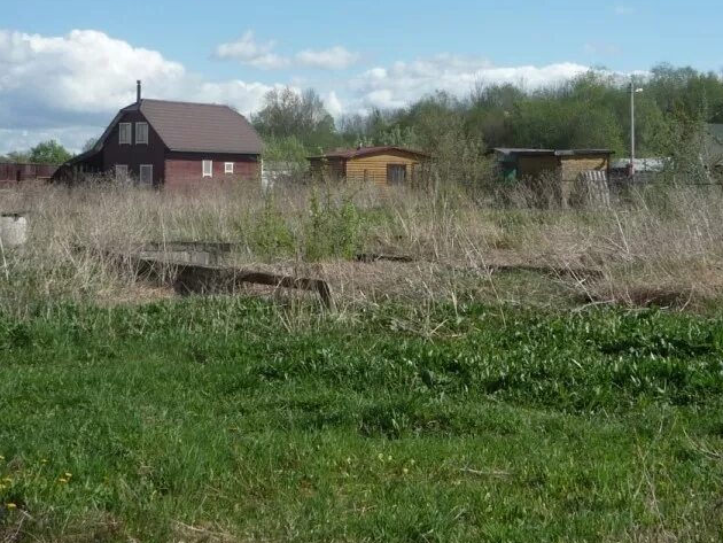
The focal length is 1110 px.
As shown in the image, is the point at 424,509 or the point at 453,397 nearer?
the point at 424,509

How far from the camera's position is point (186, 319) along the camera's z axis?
13757 millimetres

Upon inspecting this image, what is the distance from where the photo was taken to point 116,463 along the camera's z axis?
22.9 feet

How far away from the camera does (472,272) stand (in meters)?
15.3

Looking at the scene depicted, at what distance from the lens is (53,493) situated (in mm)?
6212

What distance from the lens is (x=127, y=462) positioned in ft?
23.0

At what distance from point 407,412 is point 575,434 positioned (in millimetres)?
1284

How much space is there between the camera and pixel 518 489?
6470 millimetres

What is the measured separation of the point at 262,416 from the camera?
8.58 meters

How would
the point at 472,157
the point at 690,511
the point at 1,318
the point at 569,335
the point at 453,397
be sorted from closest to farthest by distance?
the point at 690,511 < the point at 453,397 < the point at 569,335 < the point at 1,318 < the point at 472,157

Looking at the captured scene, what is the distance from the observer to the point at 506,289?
14.9 metres

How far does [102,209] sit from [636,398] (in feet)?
56.2

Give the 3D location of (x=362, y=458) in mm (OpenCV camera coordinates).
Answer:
(6, 1203, 7249)

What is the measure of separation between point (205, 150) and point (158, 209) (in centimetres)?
3530

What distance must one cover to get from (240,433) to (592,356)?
3973 mm

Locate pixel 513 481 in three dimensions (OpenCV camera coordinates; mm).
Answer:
(905, 1243, 6657)

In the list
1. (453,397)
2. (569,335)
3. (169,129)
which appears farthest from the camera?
(169,129)

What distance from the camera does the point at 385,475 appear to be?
6.85 metres

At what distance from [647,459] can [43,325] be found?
8.63 m

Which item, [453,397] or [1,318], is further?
[1,318]

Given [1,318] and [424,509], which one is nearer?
[424,509]

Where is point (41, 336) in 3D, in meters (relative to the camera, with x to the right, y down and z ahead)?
(-3.65, 0.74, 12.80)

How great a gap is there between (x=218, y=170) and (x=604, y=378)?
53485mm
